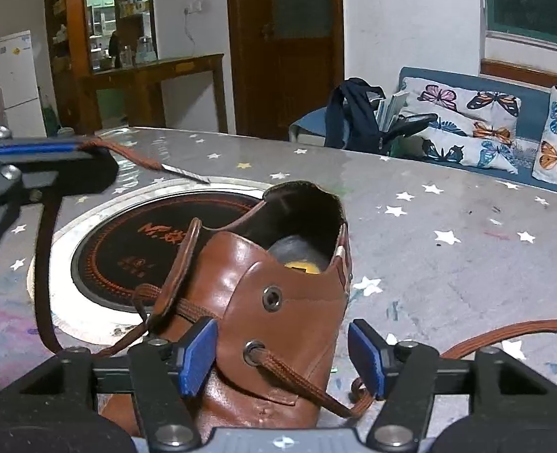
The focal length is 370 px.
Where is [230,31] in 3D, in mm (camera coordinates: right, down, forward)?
(-333, -1352, 2322)

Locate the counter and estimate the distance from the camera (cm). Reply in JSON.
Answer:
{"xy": [484, 249], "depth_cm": 32.8}

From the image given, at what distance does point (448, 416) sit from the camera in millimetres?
177

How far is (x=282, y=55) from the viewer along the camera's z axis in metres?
2.458

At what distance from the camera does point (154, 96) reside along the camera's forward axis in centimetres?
284.4

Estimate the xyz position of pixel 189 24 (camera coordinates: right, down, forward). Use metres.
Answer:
(-0.681, -1.539, 2.477)

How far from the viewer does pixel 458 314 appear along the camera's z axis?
252 millimetres

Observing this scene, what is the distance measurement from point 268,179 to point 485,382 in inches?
17.73

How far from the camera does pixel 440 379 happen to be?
8.3 cm

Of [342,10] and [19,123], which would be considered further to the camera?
[19,123]

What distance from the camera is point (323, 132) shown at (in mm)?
1368

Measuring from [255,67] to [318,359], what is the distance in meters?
2.625

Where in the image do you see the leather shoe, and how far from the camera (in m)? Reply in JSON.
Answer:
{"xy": [277, 290], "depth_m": 0.171}

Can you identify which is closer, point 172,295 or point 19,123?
point 172,295

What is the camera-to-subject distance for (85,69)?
372.1 centimetres

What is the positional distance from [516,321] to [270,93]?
2665 millimetres

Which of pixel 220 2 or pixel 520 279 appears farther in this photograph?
pixel 220 2

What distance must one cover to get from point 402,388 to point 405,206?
366mm

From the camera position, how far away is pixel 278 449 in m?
0.050
